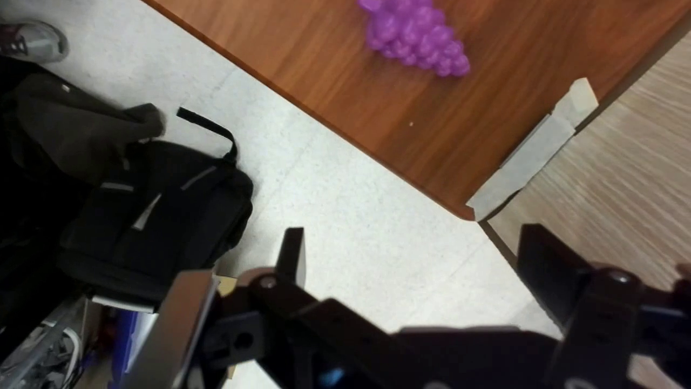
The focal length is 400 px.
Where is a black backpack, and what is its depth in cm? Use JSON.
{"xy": [159, 223], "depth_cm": 82.6}
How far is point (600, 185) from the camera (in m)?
0.25
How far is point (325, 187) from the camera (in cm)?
112.0
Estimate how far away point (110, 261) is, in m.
0.75
